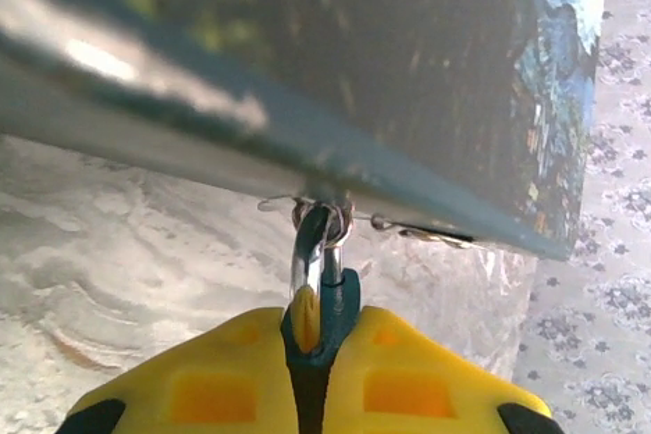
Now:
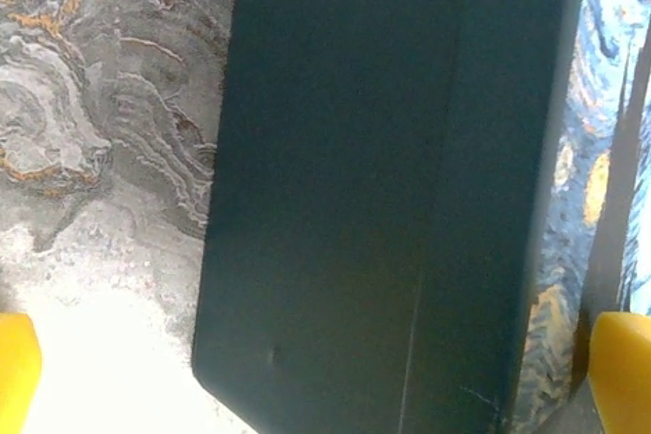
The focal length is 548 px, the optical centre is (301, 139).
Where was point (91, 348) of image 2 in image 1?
out of view
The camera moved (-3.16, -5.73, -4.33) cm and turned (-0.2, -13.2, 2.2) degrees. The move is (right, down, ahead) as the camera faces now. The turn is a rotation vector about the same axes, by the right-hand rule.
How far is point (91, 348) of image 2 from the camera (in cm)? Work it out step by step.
Same point in image 1: out of view, so can't triangulate
Estimated depth ~ 11.0 cm
